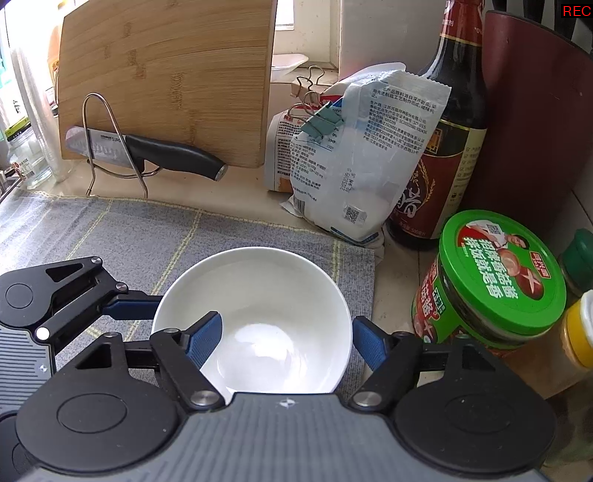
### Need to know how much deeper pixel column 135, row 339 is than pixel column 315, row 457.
151 millimeters

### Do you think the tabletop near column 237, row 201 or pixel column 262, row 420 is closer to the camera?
pixel column 262, row 420

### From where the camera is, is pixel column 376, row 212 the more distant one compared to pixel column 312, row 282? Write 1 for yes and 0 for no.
1

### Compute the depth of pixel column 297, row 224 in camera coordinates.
272 millimeters

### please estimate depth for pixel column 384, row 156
182 millimeters

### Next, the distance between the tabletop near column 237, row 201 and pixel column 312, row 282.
181 millimeters

